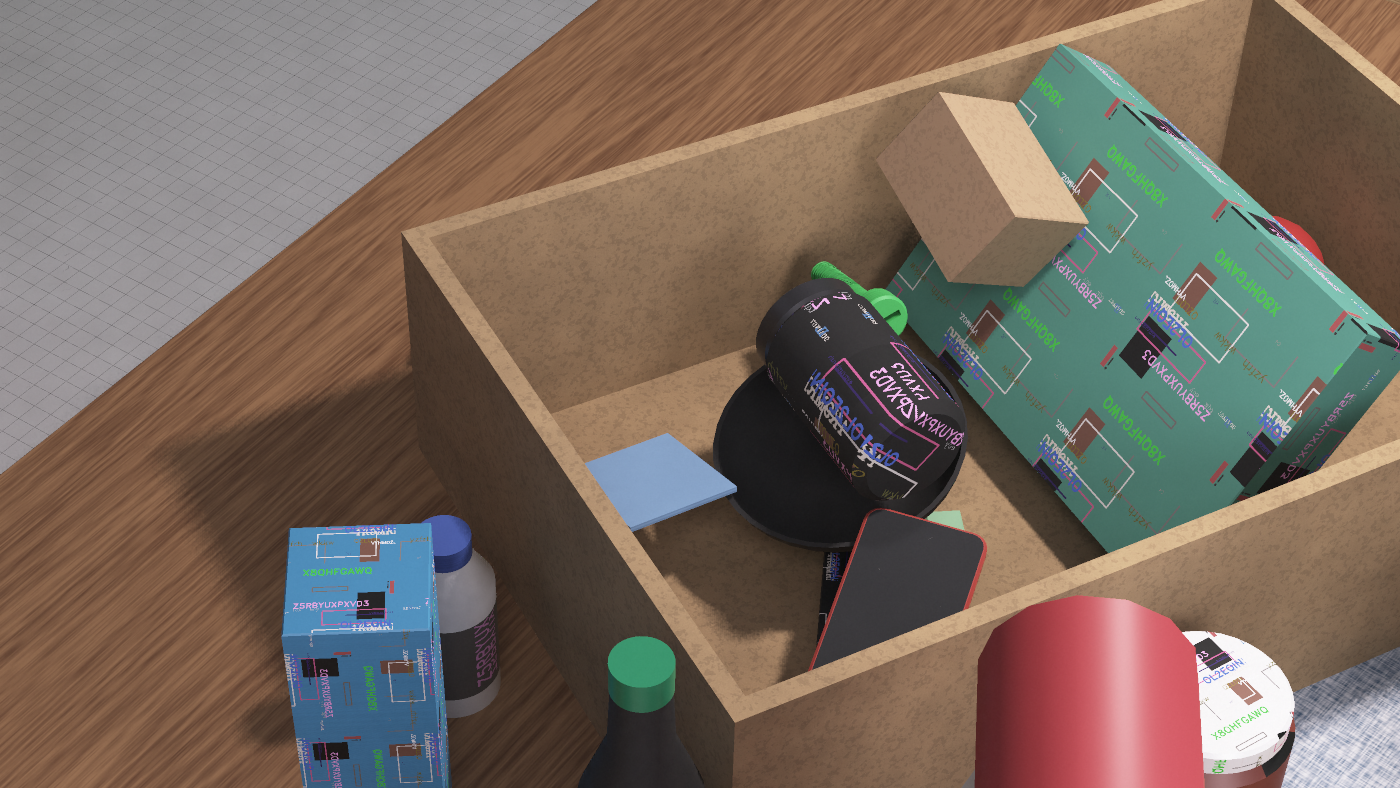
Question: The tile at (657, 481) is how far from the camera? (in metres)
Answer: 1.43m

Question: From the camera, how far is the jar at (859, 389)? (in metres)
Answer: 1.37m

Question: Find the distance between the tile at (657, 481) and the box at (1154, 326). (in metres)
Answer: 0.30m

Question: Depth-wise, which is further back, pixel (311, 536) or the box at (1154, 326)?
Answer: the box at (1154, 326)

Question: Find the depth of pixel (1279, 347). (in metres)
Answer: 1.38m

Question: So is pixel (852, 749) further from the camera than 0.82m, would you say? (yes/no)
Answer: yes

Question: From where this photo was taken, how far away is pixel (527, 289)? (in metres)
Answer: 1.48m

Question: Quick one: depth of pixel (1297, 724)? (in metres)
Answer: 1.39m

